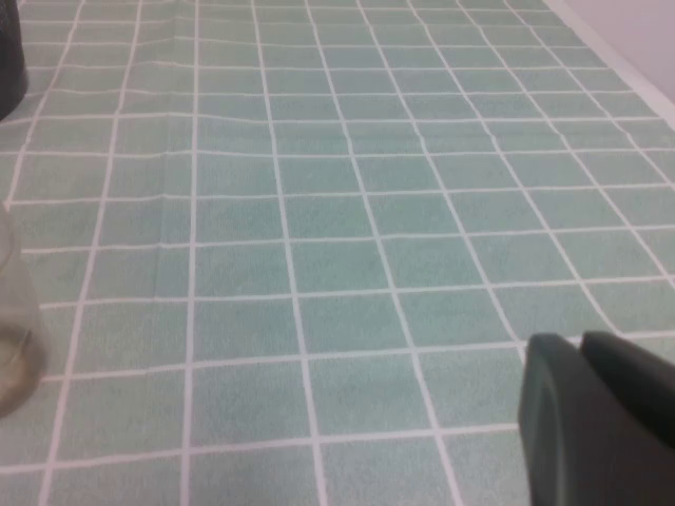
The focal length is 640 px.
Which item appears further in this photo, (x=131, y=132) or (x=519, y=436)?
(x=131, y=132)

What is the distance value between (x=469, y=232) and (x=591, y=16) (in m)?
0.448

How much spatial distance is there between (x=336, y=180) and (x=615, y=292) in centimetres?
19.6

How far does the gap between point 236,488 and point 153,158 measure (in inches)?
10.76

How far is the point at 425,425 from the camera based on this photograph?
0.295 metres

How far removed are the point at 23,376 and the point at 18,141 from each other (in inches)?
9.00

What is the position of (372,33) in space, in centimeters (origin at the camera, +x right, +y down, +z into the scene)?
(4.0, -24.9, 68.3)

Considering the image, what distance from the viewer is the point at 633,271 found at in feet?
1.328

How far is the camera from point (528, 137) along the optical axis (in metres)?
0.530

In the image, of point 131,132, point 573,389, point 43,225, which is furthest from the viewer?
point 131,132

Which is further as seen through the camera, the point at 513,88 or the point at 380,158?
the point at 513,88

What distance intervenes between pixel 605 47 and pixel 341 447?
621mm

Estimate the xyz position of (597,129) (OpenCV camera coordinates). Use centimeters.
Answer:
(22.6, -11.9, 55.7)

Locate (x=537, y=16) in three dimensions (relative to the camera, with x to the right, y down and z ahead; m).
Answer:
(0.243, -0.302, 0.776)

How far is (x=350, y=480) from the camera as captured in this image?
26.8 cm

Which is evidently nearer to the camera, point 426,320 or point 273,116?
point 426,320

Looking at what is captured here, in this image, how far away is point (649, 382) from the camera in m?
0.092

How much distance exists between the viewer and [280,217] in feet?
1.359

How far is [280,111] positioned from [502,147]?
18.3 cm

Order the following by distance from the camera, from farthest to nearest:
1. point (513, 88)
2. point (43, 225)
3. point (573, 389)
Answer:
point (513, 88)
point (43, 225)
point (573, 389)

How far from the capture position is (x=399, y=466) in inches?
10.88

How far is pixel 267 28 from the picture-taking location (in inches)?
26.17

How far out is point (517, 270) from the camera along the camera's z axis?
1.292 feet
